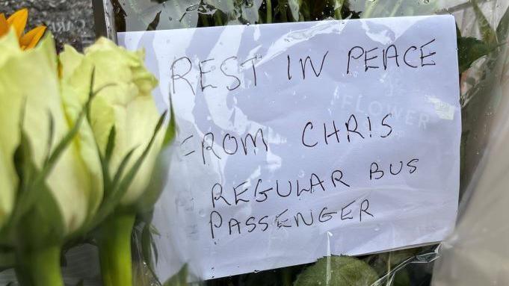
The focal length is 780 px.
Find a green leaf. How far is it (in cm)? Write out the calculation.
Location: (141, 157)
Opposite edges: (122, 189), (167, 112)
Apparent span = sqrt((167 - 122)^2 + (189 - 112)^2) = 89 px
True span ≈ 3.1 cm
Distance from the camera = focal length * true span / apparent span = 780 * 3.1 / 89 = 27.2 cm
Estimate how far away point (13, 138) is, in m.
0.250
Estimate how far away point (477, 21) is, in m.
0.412
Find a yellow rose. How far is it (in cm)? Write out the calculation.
Location: (115, 105)
Opposite edges: (91, 45), (148, 183)
Apparent span = sqrt((148 - 91)^2 + (183 - 45)^2) = 149 px
True span ≈ 5.2 cm
Distance from the camera = focal length * true span / apparent span = 780 * 5.2 / 149 = 27.2 cm
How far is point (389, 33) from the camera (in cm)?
38.9
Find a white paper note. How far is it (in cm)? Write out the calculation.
Location: (304, 141)
Opposite edges: (170, 171), (460, 108)
Apparent span = sqrt((460 - 170)^2 + (171 - 108)^2) = 297 px
True span ≈ 14.6 cm
Distance from the camera = focal length * true span / apparent span = 780 * 14.6 / 297 = 38.3 cm
